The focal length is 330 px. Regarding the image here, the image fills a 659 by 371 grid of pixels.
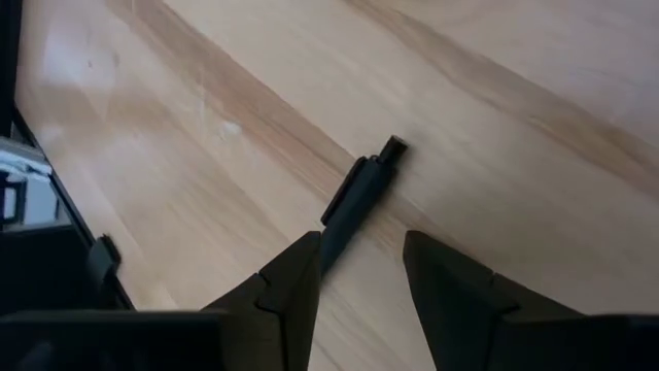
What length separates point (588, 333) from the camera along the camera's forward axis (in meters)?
0.04

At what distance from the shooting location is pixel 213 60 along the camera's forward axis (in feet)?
0.45

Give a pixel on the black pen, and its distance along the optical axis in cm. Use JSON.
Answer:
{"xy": [355, 196], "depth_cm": 10.8}

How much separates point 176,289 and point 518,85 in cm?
17.1

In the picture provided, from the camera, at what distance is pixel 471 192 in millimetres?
90

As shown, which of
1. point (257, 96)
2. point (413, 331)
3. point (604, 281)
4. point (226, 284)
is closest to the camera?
point (604, 281)

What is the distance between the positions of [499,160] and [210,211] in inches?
4.62

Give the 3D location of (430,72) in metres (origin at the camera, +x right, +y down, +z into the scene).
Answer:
(0.028, -0.032, 0.092)

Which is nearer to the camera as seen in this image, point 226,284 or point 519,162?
point 519,162

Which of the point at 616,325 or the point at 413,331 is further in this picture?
the point at 413,331

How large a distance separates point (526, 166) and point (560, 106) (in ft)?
0.05

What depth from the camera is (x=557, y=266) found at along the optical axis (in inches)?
3.18

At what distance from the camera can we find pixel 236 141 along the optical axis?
0.14 m

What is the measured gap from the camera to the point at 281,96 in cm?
12.1

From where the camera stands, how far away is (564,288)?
0.264ft

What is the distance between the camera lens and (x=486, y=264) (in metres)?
0.09

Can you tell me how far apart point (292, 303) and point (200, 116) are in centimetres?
10.9

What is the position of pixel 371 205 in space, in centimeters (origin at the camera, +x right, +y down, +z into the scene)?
(1.3, 0.6, 10.6)
